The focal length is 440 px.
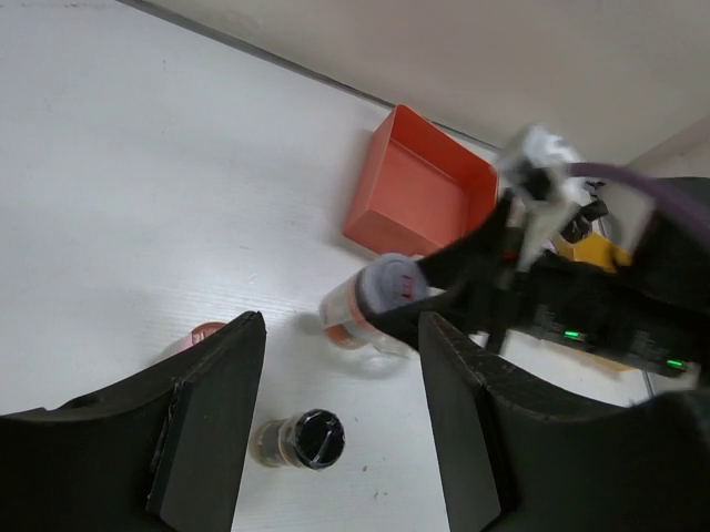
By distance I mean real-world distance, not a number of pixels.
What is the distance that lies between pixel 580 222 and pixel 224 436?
0.603 metres

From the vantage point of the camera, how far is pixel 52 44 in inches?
16.63

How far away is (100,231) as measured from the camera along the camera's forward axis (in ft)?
1.251

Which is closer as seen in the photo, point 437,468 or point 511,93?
point 437,468

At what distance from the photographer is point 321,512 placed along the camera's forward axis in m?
0.389

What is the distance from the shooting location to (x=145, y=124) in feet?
1.447

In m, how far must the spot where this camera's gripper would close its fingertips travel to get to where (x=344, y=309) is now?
0.221

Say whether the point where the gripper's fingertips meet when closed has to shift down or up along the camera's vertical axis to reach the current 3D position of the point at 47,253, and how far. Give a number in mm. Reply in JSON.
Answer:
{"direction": "up", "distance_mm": 32}

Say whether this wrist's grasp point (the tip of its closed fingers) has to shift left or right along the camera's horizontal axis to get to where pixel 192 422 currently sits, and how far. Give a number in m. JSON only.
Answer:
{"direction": "left", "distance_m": 0.026}

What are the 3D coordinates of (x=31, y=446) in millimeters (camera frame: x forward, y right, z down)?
(47, -35, 19)

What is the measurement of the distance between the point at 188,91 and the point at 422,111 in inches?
14.52

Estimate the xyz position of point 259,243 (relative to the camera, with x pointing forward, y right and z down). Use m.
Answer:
(0.458, -0.104, -0.031)

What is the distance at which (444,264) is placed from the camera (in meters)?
0.365

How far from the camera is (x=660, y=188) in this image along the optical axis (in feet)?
0.730

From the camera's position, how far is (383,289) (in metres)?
0.357

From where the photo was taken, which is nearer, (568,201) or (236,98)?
(568,201)

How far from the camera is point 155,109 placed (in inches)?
17.86

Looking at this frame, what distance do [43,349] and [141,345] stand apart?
0.068 meters

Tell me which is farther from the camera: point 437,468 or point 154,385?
point 437,468

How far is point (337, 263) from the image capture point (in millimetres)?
500

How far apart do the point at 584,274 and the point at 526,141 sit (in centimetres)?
9.2

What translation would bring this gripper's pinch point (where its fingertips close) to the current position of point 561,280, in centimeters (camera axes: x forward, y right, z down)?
(12.3, 13.4, -1.1)

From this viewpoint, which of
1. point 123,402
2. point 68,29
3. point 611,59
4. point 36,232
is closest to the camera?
point 123,402

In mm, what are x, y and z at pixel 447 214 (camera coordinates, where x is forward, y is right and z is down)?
(626, 129, -83)

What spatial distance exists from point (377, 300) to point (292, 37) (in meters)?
0.401

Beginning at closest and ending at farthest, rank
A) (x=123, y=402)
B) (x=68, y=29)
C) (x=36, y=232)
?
1. (x=123, y=402)
2. (x=36, y=232)
3. (x=68, y=29)

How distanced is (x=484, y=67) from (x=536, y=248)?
453 millimetres
